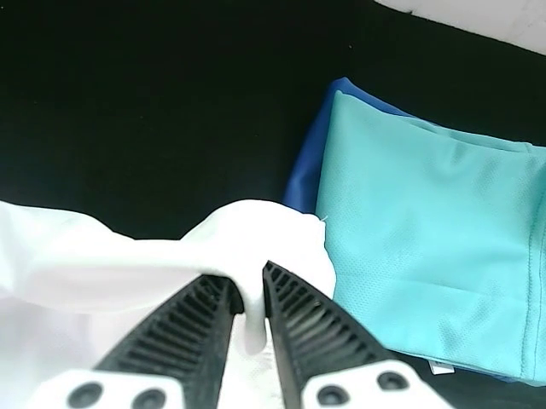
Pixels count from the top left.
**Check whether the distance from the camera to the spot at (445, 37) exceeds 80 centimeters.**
No.

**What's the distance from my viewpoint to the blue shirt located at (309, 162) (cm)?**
Maybe 24.3 centimeters.

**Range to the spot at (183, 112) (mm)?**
Roughly 260 millimeters from the viewpoint.

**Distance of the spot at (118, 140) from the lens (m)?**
It's about 0.246 meters away.

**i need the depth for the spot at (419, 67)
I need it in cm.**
Estimated at 31.5 centimeters.

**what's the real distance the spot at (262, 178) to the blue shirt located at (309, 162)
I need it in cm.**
roughly 3.6 centimeters

